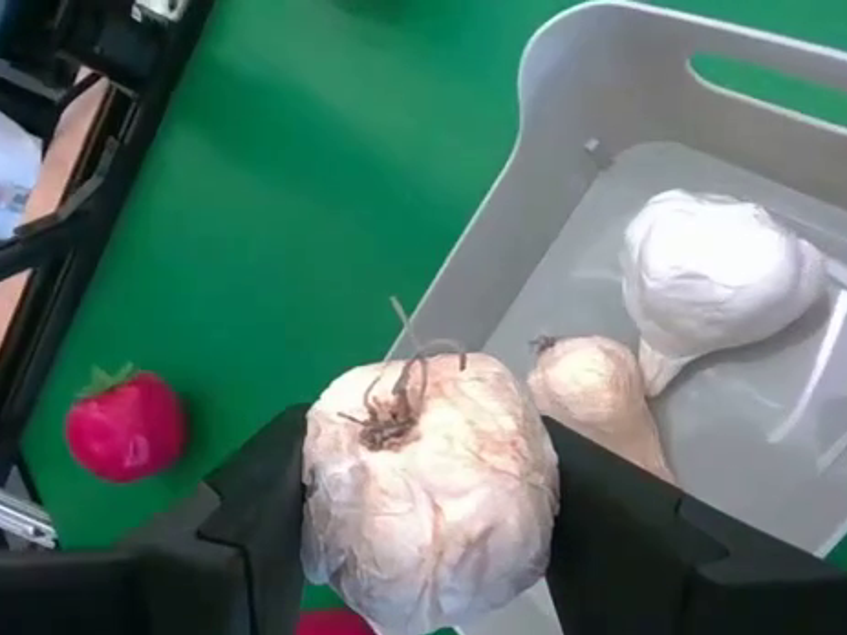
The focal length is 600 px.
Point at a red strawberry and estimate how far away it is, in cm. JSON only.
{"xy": [127, 419], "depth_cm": 34.2}
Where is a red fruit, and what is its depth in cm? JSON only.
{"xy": [333, 632], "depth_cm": 25.0}
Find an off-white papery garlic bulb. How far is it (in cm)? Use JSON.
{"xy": [586, 385], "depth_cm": 20.0}
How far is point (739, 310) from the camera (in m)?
0.16
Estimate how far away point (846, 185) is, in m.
0.18
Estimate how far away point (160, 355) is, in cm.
42.1
